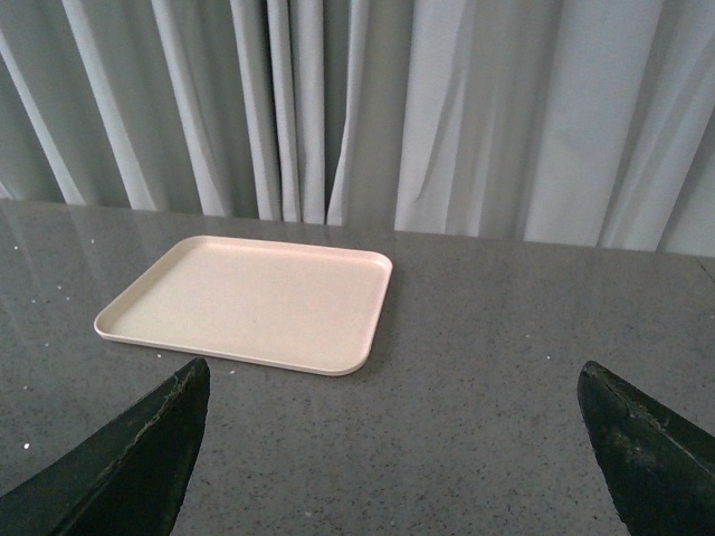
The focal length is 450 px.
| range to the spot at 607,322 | 0.50 m |
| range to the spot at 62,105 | 0.70 m |
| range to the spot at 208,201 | 0.73 m |
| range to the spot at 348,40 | 0.55 m |
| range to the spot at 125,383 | 0.42 m |
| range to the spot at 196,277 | 0.57 m |
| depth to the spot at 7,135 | 0.75 m |
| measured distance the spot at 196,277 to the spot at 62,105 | 0.40 m |
